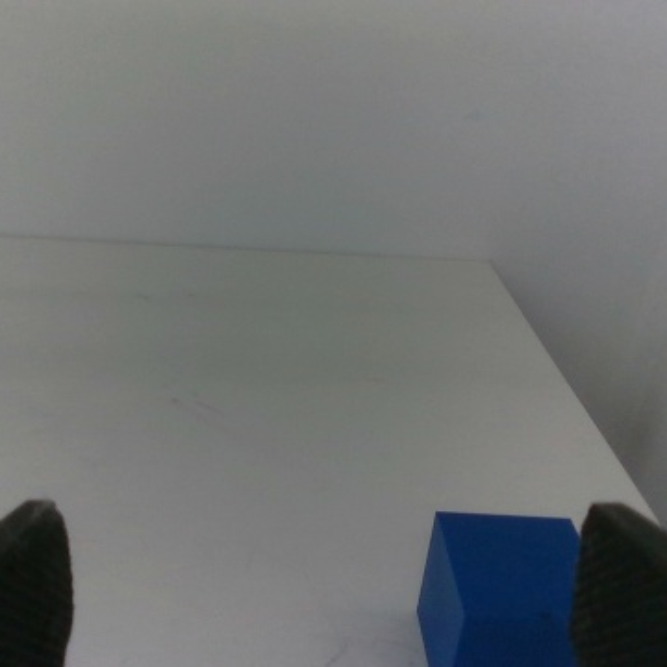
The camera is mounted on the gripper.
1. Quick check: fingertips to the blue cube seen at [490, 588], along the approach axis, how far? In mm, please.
123
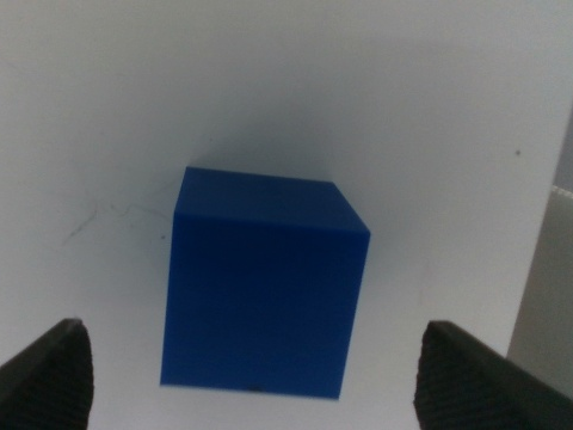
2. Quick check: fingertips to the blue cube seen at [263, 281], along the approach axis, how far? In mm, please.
23
